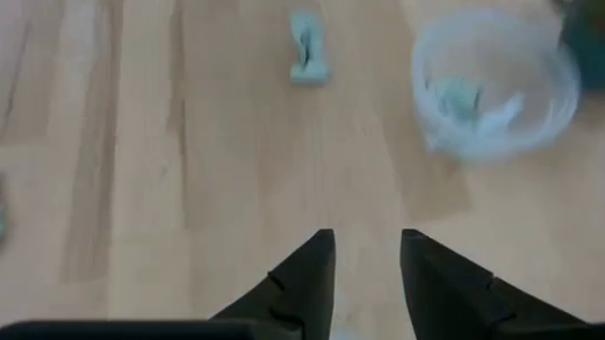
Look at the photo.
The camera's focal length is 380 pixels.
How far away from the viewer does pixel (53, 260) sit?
Roughly 22.9 cm
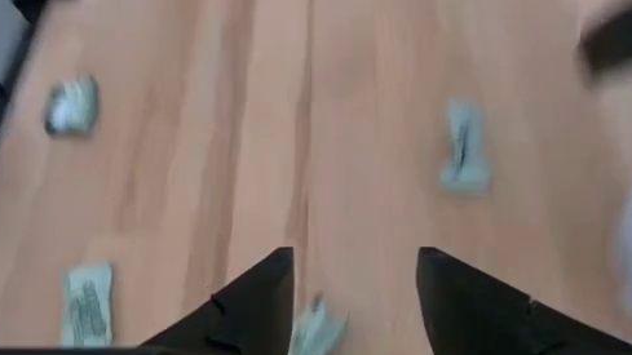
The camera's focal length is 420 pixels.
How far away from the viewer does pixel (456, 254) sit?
Roughly 22.9 cm
